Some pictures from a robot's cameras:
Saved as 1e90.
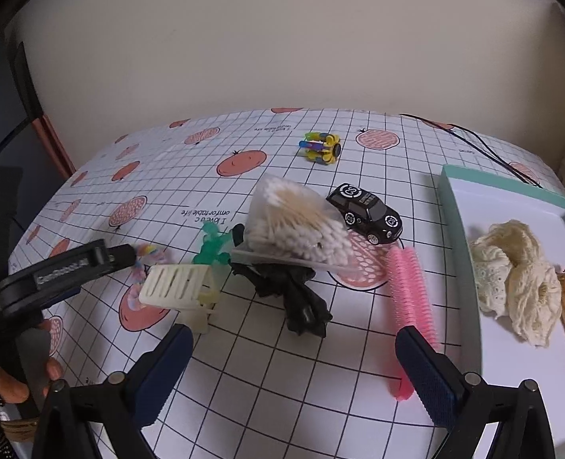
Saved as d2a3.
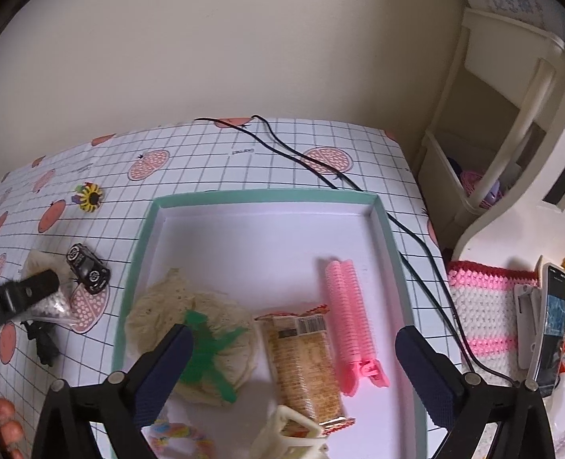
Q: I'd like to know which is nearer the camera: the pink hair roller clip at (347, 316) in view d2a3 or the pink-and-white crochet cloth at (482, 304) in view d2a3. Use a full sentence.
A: Comparing the pink hair roller clip at (347, 316) in view d2a3 with the pink-and-white crochet cloth at (482, 304) in view d2a3, the nearer to the camera is the pink hair roller clip.
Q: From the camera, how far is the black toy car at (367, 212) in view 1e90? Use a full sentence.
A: The black toy car at (367, 212) in view 1e90 appears at a camera distance of 18.9 cm.
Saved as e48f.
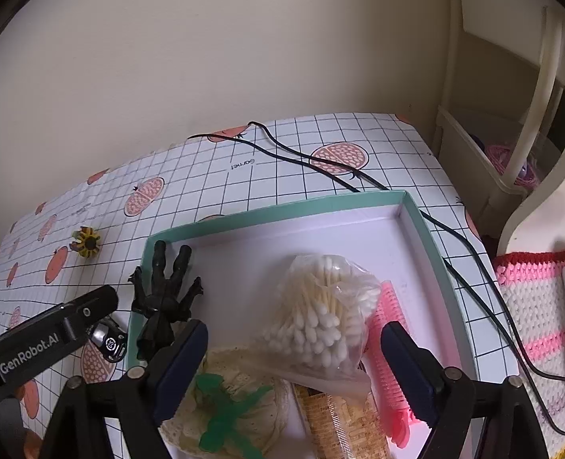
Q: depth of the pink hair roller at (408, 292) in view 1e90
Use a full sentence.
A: The pink hair roller at (408, 292) in view 1e90 lies at roughly 13.7 cm from the camera.
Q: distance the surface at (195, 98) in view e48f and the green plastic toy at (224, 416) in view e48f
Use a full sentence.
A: The green plastic toy at (224, 416) in view e48f lies at a distance from the surface at (195, 98) in view e48f of about 42.6 cm.
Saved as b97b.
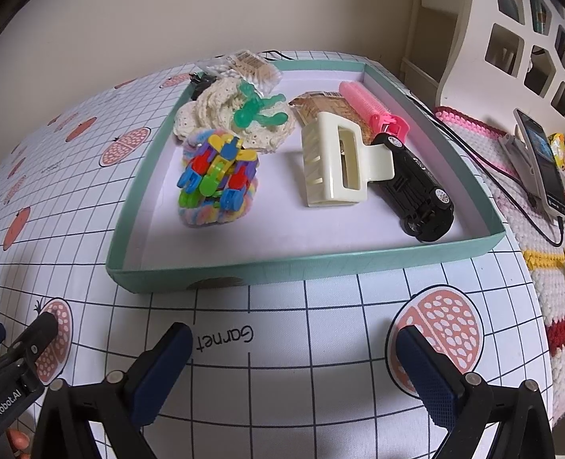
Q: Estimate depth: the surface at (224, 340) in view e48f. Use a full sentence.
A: In camera coordinates, the surface at (224, 340) in view e48f has a depth of 16.2 cm.
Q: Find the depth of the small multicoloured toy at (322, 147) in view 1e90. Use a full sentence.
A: The small multicoloured toy at (322, 147) in view 1e90 appears at a camera distance of 26.6 cm.
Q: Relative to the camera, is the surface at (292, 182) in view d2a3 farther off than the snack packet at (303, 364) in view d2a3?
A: yes
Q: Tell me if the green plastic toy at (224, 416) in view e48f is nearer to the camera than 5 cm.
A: no
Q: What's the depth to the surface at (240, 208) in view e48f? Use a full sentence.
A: The distance between the lens and the surface at (240, 208) in view e48f is 24.4 cm.
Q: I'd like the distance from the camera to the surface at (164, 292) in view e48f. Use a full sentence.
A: The camera's distance to the surface at (164, 292) in view e48f comes out to 16.0 cm.
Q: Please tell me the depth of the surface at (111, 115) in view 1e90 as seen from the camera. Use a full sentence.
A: Seen from the camera, the surface at (111, 115) in view 1e90 lies at a depth of 68.2 cm.
